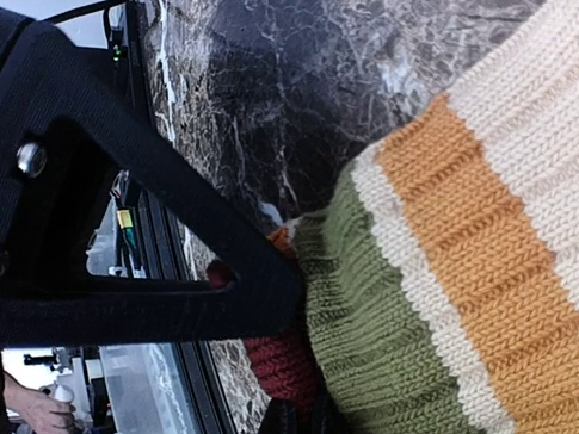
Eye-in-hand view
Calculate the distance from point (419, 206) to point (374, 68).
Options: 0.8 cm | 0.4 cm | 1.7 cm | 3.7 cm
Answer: 3.7 cm
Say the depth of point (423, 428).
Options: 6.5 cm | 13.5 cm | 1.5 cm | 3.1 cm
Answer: 6.5 cm
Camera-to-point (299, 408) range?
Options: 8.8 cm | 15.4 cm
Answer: 8.8 cm
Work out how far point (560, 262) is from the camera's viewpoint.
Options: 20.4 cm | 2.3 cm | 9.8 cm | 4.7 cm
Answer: 4.7 cm
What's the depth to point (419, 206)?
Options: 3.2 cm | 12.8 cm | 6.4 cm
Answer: 6.4 cm
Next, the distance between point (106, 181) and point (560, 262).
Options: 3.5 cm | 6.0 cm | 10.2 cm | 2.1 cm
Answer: 10.2 cm
